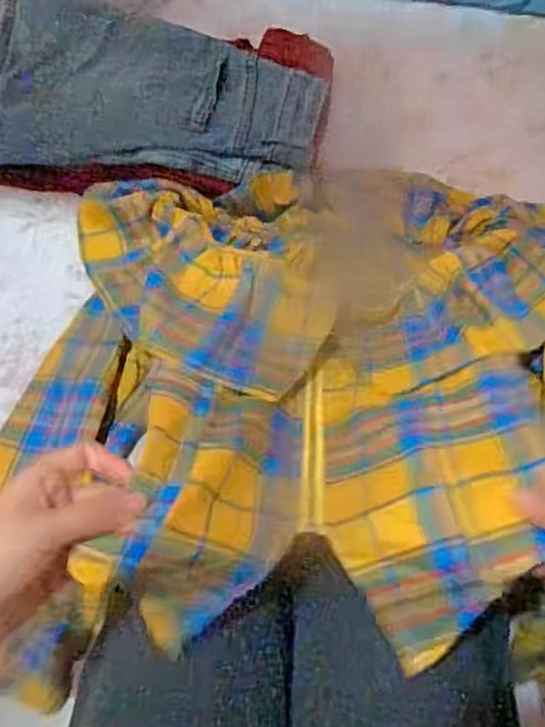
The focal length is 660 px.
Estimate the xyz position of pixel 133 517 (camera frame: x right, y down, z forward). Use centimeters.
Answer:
(-7.6, 8.4, 39.2)

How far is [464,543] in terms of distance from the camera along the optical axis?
40.7 cm

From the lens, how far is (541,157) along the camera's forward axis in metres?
0.693

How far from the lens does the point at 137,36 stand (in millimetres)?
703

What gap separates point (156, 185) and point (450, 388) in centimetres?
32.9

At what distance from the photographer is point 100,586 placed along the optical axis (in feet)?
1.237

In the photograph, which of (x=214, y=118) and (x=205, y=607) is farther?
(x=214, y=118)

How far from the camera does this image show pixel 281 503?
47.3cm

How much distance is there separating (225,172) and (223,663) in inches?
16.12

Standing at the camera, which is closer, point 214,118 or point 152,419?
point 152,419

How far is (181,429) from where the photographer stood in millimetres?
450

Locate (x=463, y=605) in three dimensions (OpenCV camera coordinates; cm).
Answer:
(11.6, 14.5, 41.0)

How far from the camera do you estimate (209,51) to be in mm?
689

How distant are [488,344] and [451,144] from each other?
1.055 ft

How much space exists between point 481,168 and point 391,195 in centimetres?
11.8

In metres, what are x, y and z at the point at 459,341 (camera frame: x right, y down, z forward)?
(0.148, -0.017, 0.513)

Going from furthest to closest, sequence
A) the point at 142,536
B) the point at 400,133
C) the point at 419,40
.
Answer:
the point at 419,40 → the point at 400,133 → the point at 142,536

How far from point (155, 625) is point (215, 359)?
0.176 metres

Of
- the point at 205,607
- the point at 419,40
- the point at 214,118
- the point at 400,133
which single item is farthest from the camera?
the point at 419,40

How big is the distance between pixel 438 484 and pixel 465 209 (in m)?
0.344

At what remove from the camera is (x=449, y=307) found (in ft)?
1.770

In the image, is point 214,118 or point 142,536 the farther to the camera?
point 214,118

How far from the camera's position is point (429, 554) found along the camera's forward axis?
1.378 ft
